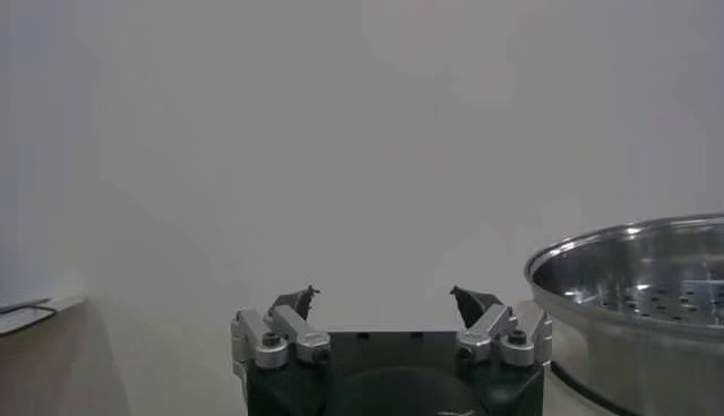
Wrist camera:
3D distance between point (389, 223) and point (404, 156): 106 mm.
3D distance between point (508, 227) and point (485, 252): 53 mm.
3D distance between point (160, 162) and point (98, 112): 117 mm.
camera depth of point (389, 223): 589 mm.
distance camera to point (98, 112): 567 mm.
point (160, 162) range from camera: 578 mm.
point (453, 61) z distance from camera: 548 mm.
